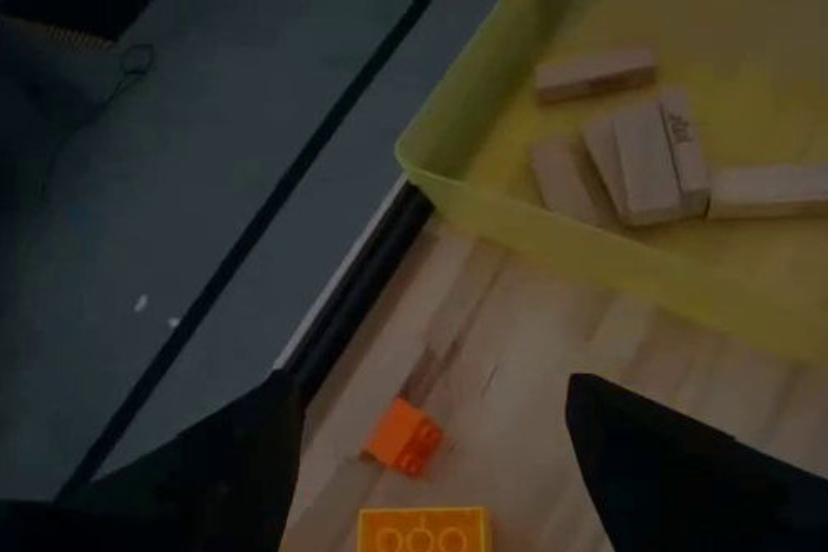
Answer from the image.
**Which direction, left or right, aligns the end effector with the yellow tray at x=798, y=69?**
Right

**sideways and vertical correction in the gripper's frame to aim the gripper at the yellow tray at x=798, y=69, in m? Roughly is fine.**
Right by 0.23 m; up by 0.08 m

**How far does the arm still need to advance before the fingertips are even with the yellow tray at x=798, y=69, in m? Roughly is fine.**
Approximately 0.25 m

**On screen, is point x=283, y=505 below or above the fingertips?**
Below

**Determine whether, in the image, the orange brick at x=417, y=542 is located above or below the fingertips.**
Below

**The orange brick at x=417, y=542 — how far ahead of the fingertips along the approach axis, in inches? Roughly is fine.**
Approximately 4 in

